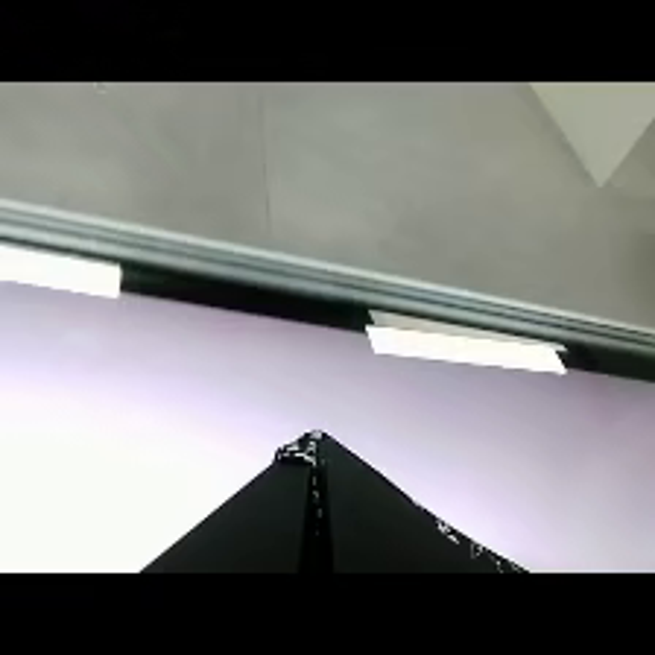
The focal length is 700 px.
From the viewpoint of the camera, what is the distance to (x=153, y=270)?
2.441 feet

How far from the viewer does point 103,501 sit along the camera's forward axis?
1.747 feet

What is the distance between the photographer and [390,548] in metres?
0.11

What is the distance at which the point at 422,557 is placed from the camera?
0.11 meters

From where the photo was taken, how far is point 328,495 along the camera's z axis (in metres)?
0.13

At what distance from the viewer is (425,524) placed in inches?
4.64
